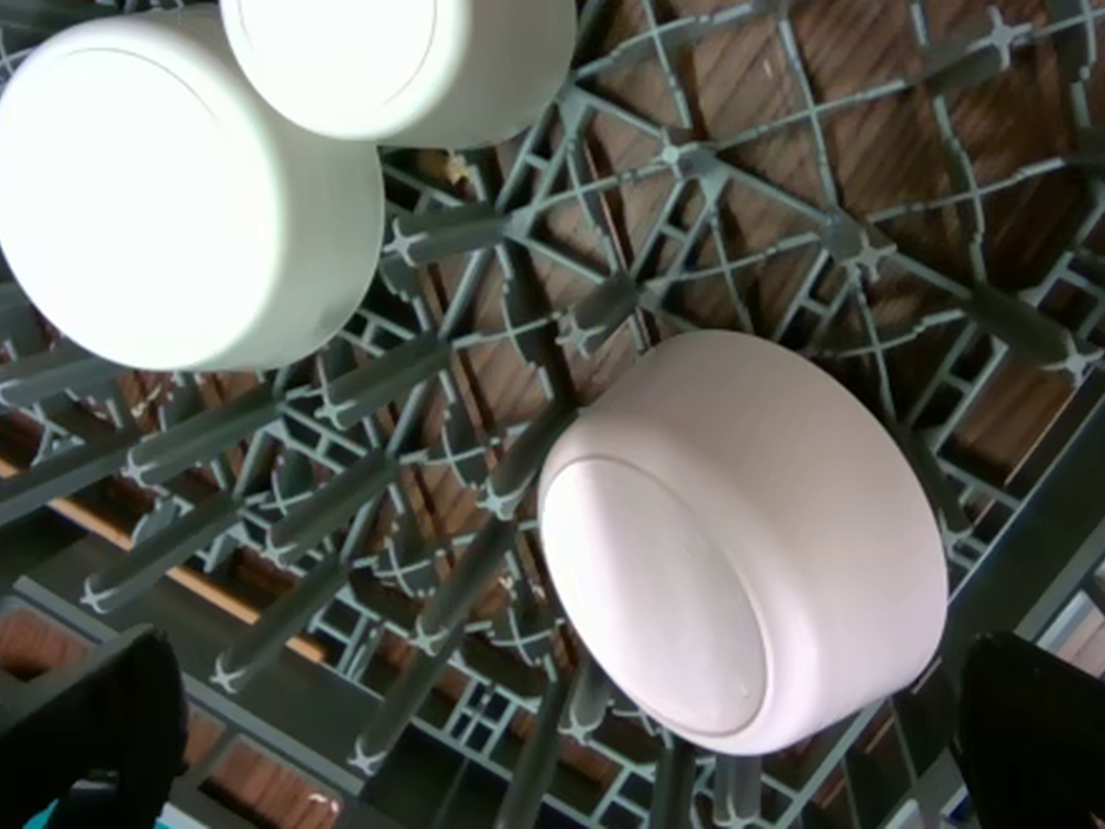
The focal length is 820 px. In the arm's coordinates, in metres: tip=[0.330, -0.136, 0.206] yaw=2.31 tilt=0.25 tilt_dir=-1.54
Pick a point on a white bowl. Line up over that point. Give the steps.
White bowl: pixel (739, 528)
Going straight down, the gripper lands at: (663, 384)
Error right in the image ≈ 0.021 m
Error up in the image ≈ -0.023 m
Image right, in the arm's axes = (cos(yaw), sin(yaw)) = (cos(2.31), sin(2.31)) = (-0.674, 0.739)
Image up, in the arm's axes = (-sin(yaw), cos(yaw)) = (-0.739, -0.674)
Move = error right * image right + error up * image up = 0.021 * (-0.674, 0.739) + (-0.023) * (-0.739, -0.674) = (0.003, 0.031) m
Target = tip + move = (0.330, -0.136) + (0.003, 0.031) = (0.333, -0.105) m
Length of the move = sqrt(0.003^2 + 0.031^2) = 0.031 m
Lined up before moving (within 0.02 m)? 0.031 >= 0.02, so no
